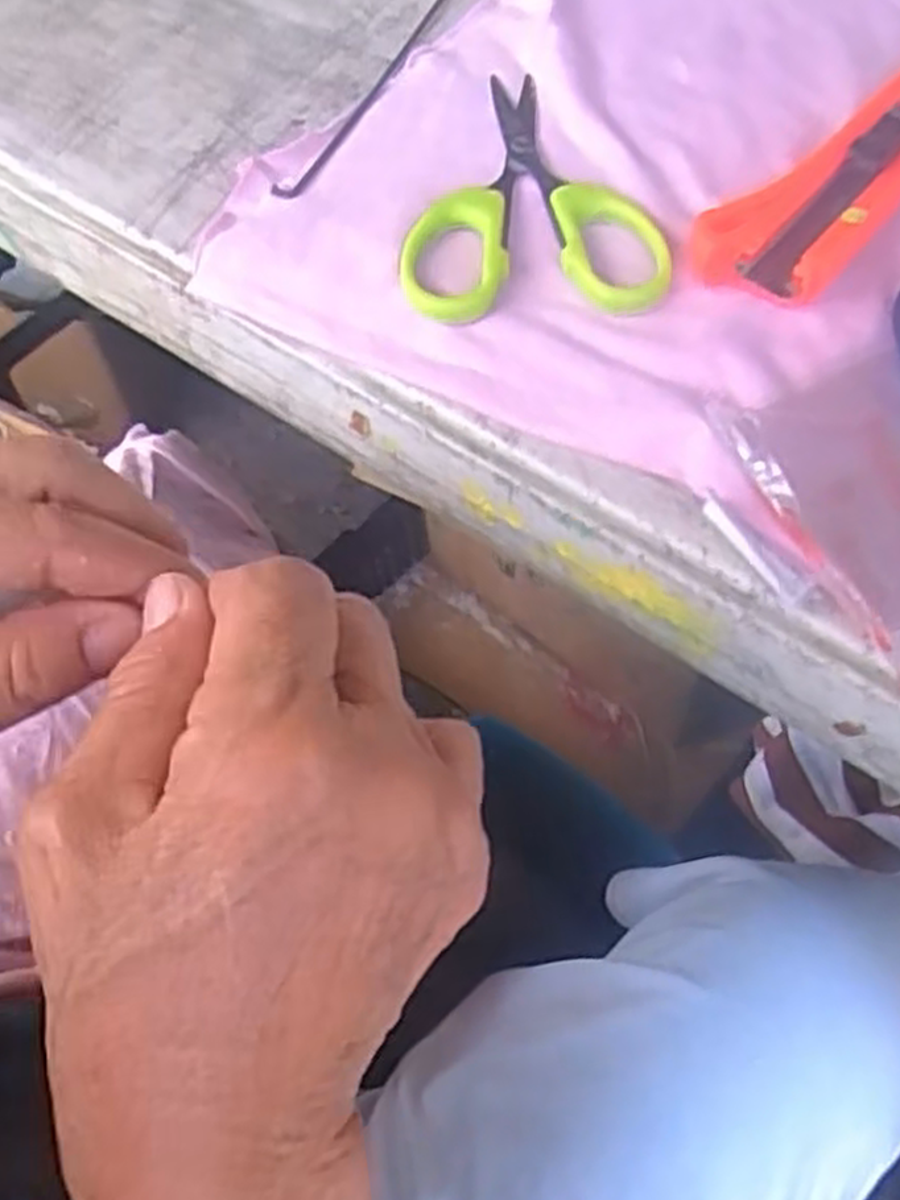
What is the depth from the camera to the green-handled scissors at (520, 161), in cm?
30.8
